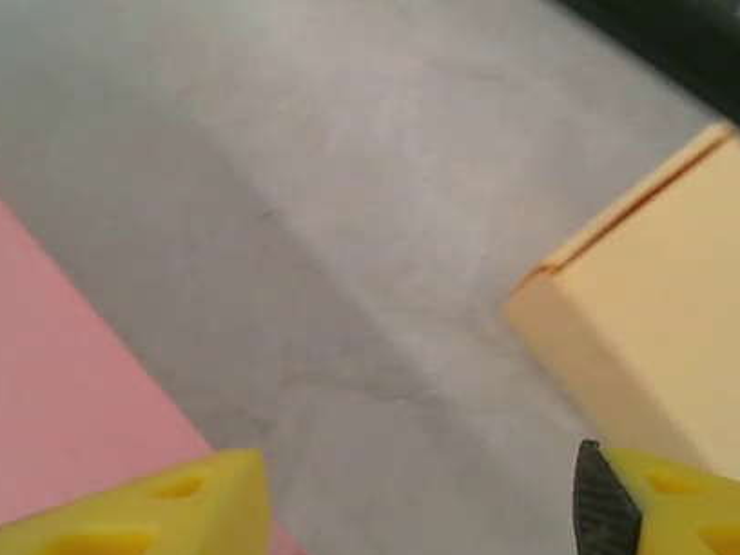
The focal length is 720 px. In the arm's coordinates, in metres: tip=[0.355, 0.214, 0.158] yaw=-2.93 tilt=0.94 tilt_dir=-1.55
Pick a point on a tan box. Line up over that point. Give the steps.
Tan box: pixel (710, 329)
Going straight down, the gripper lands at: (303, 535)
Error right in the image ≈ 0.125 m
Error up in the image ≈ 0.061 m
Image right, in the arm's axes = (cos(yaw), sin(yaw)) = (cos(-2.93), sin(-2.93)) = (-0.978, -0.210)
Image up, in the arm's axes = (-sin(yaw), cos(yaw)) = (0.210, -0.978)
Move = error right × image right + error up × image up = 0.125 × (-0.978, -0.210) + 0.061 × (0.210, -0.978) = (-0.109, -0.086) m
New position = tip + move = (0.355, 0.214) + (-0.109, -0.086) = (0.246, 0.128) m
Distance to move = √((-0.109)² + (-0.086)²) = 0.139 m
Lined up before the move (within 0.02 m)? 0.139 ≥ 0.02, so no
